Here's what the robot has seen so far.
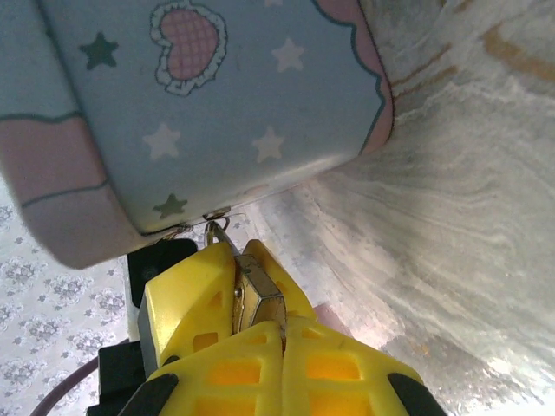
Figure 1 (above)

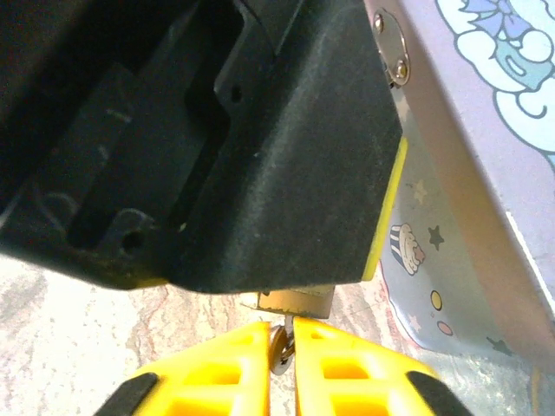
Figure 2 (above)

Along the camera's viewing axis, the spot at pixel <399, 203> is 11 cm out.
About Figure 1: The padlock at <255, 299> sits 10 cm from the camera.
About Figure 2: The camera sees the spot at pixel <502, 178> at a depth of 7 cm.
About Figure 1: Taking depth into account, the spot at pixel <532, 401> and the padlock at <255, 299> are 7 cm apart.
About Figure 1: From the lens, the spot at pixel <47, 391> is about 63 cm away.
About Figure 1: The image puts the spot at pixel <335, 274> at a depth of 17 cm.
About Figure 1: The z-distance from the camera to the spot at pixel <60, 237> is 6 cm.
